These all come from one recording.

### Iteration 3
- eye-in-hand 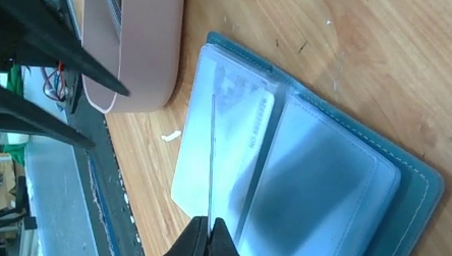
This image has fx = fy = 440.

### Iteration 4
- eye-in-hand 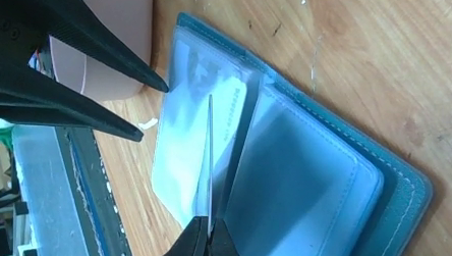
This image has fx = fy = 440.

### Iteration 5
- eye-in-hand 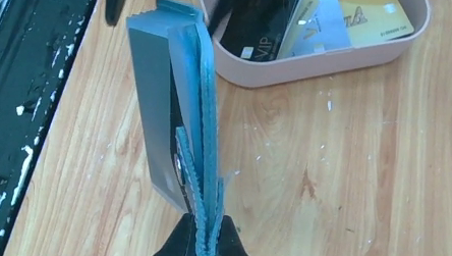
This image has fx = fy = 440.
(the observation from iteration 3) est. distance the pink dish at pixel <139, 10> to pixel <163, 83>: 0.048 metres
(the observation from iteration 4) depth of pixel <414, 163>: 0.125 metres
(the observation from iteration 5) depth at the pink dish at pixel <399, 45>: 0.362 metres
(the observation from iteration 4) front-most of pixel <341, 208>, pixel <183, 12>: pixel <341, 208>
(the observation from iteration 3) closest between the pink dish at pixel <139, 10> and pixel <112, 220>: the pink dish at pixel <139, 10>
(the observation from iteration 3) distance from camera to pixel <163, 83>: 0.291 metres
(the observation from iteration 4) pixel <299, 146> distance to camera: 0.153 metres
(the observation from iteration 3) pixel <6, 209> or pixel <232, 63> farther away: pixel <6, 209>
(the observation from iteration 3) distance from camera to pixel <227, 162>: 0.221 metres
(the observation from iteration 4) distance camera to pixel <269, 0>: 0.179 metres
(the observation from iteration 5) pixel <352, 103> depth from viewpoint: 0.376 metres
